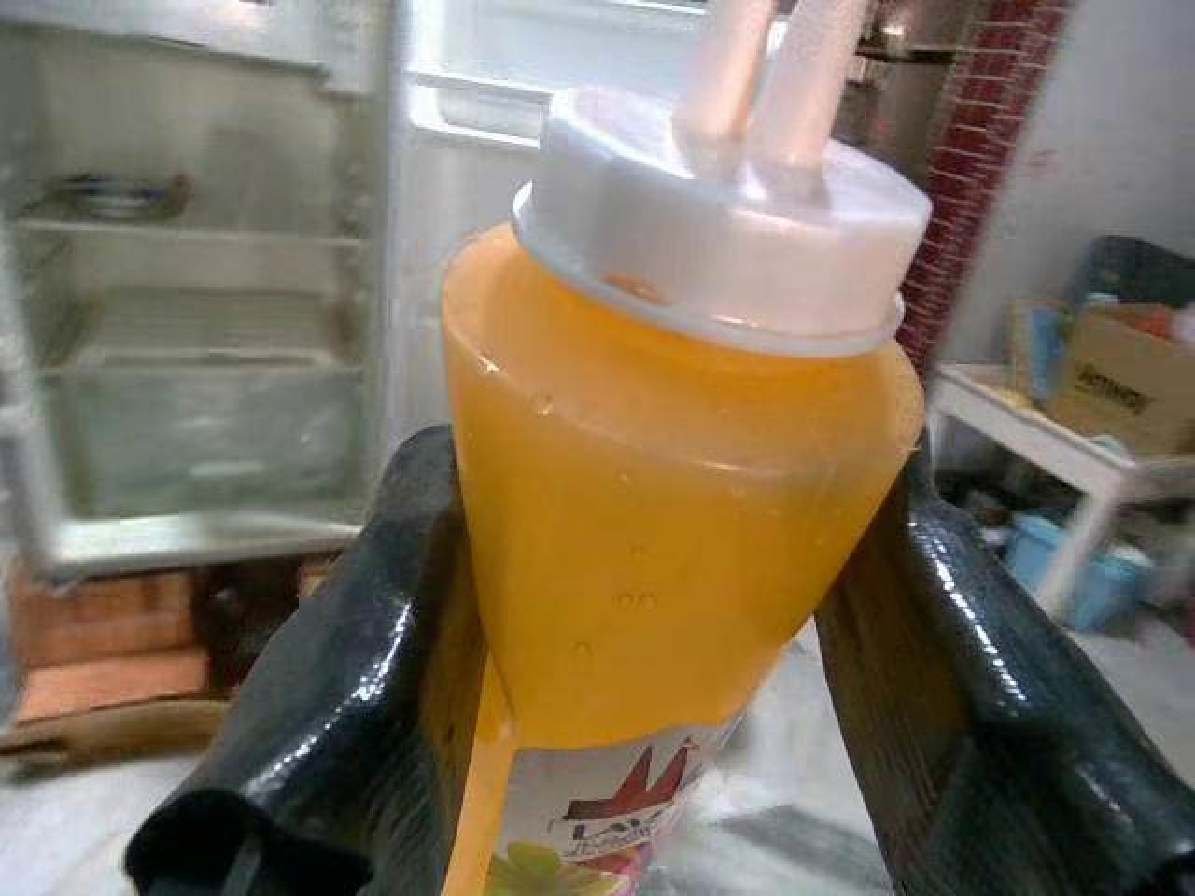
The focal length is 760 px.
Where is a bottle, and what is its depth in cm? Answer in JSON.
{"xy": [686, 392], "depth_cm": 6.1}
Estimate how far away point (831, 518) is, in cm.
6.6
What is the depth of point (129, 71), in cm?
98.9
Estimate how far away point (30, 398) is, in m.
0.877
